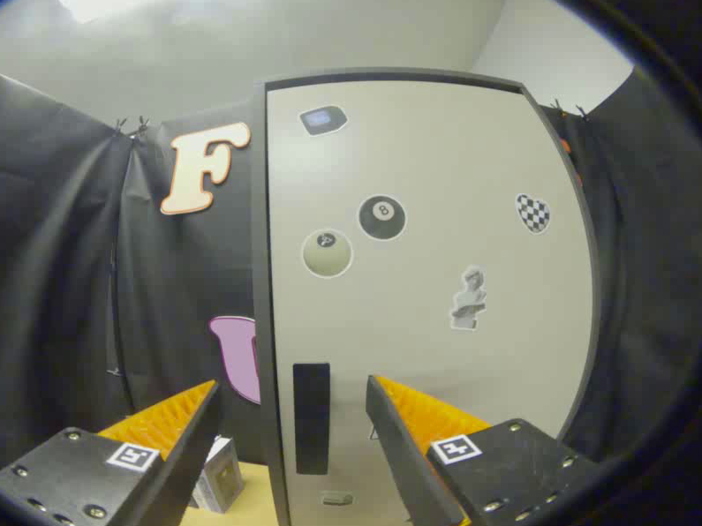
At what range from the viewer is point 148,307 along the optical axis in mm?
625

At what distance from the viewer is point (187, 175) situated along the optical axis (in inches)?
25.89

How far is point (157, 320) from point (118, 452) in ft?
2.393

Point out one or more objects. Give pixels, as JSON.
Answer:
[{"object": "small silver-grey box", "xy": [220, 479]}, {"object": "tall cabinet", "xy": [430, 310]}, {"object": "wooden tabletop", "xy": [245, 522]}]

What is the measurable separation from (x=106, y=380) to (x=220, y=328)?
17.86 inches

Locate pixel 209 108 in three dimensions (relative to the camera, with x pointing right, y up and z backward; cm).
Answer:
(-38.7, 53.1, -66.3)

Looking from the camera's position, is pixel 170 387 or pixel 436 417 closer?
pixel 436 417

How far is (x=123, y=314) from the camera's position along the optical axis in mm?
607

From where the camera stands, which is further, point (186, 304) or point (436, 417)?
point (186, 304)

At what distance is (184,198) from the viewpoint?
0.656 m

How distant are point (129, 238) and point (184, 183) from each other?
240 mm

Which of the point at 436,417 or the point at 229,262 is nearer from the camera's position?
the point at 436,417

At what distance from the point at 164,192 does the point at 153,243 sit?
166mm

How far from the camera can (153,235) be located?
644 mm

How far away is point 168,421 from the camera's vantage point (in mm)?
81

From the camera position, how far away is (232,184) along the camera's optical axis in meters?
0.658

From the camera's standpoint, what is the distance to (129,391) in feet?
1.926

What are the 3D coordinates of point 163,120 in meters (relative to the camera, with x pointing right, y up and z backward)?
(-0.553, 0.527, -0.659)
